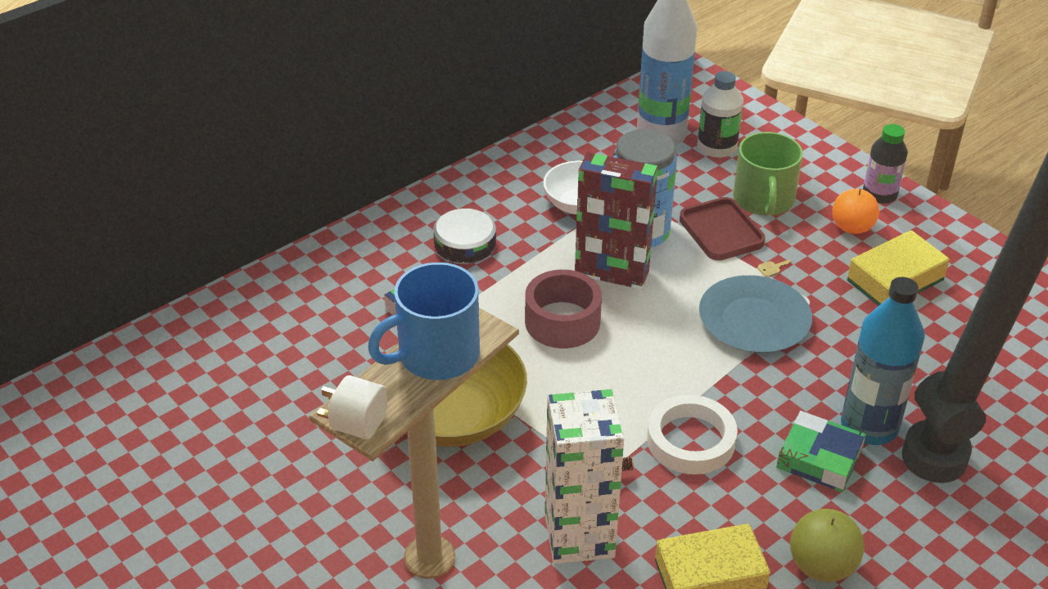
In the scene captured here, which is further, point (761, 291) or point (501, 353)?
point (761, 291)

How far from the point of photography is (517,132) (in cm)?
213.6

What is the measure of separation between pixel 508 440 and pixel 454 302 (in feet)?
1.151

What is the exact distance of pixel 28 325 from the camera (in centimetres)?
179.3

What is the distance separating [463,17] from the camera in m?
2.016

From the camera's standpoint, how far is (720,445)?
1.638m

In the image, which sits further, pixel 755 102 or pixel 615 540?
pixel 755 102

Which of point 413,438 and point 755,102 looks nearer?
point 413,438

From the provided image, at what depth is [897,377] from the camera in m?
1.596

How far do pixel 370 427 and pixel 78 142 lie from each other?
655mm

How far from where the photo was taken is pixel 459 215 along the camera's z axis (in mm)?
1932

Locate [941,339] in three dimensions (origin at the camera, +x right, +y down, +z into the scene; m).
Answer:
(0.536, 0.057, 1.807)

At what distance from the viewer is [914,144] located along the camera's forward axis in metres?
3.624

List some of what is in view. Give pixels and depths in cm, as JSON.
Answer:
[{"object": "mug", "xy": [433, 336], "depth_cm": 130.1}]

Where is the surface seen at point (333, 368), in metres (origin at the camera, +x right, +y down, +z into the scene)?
(-0.238, 0.093, 1.763)

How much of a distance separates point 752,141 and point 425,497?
0.816 m

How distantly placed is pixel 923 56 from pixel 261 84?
1.766 meters

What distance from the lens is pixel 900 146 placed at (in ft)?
6.424
